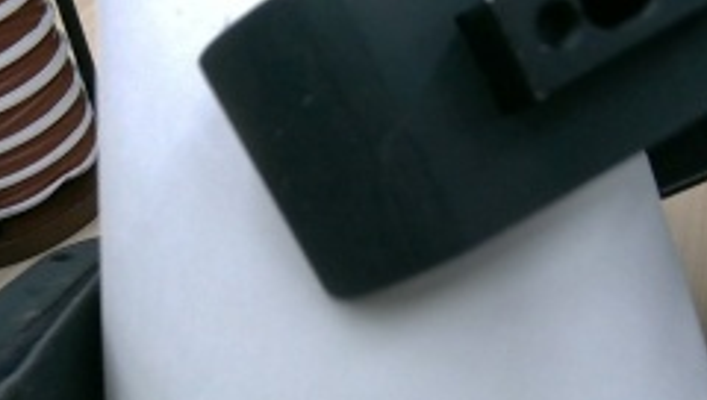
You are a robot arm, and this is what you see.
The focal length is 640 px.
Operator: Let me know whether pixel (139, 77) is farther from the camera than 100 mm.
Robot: no
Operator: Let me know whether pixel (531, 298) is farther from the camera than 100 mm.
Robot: no
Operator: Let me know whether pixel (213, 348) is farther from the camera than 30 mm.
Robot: yes
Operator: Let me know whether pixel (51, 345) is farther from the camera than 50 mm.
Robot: yes
